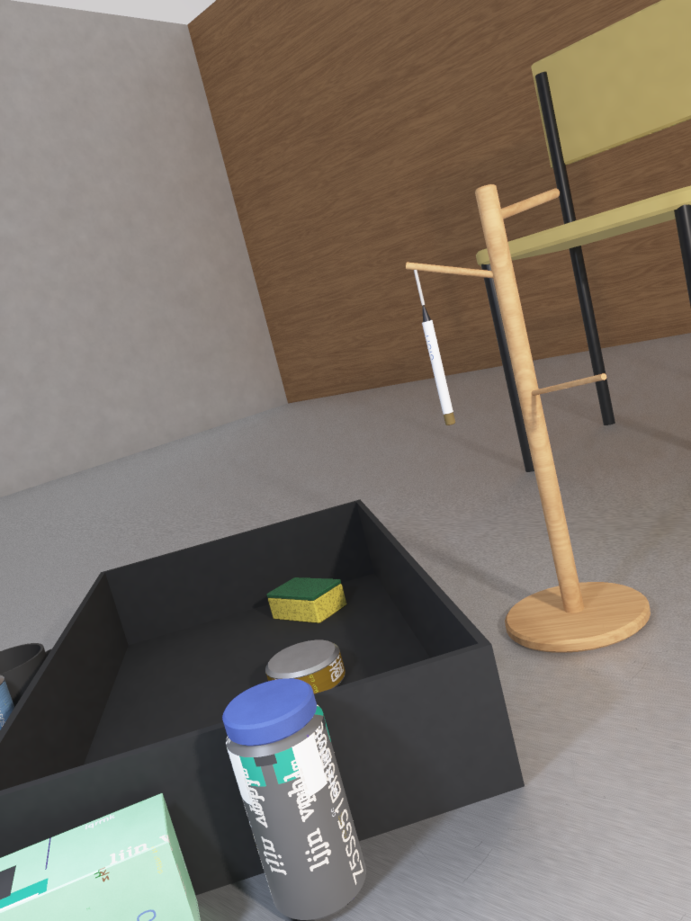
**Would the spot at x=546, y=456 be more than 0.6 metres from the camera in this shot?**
Yes

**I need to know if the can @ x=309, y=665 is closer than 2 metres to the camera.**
Yes

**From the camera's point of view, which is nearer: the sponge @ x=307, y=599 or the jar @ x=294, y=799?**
The jar

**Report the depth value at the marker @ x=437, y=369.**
About 0.805 metres

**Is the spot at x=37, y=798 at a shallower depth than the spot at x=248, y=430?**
Yes

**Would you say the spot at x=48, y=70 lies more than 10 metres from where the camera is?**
No

